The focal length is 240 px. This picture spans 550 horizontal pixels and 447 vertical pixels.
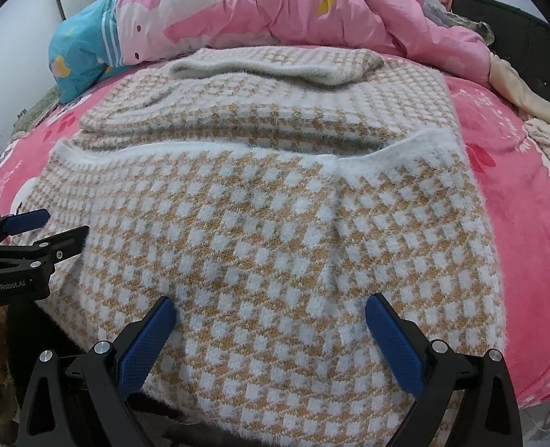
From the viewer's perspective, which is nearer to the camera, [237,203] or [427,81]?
[237,203]

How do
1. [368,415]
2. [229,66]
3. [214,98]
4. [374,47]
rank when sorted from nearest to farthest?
[368,415], [214,98], [229,66], [374,47]

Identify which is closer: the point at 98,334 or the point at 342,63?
the point at 98,334

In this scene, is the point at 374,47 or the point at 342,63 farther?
the point at 374,47

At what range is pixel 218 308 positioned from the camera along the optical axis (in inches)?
3.94

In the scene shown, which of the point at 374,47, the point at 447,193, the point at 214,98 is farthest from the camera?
the point at 374,47

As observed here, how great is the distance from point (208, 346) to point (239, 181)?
8.3 cm

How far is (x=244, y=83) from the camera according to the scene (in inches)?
6.63

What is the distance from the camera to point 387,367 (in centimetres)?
8.6

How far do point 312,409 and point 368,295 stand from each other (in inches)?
2.40

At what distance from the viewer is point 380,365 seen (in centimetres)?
8.8

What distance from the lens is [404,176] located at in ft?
0.375

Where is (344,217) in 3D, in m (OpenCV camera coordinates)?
(0.036, -0.003, 0.118)

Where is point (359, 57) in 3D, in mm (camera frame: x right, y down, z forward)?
(95, -186, 201)

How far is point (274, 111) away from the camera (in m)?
0.131

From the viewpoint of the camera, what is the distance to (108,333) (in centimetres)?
9.2

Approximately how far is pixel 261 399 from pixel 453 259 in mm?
117

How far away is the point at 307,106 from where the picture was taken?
13.3 cm

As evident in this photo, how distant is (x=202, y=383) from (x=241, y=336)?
3.0 cm

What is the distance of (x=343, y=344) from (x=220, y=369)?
5.8cm

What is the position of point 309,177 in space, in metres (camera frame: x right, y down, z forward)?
(0.018, -0.024, 0.120)

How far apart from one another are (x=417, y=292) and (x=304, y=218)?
69 millimetres

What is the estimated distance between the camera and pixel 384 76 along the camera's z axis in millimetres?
201
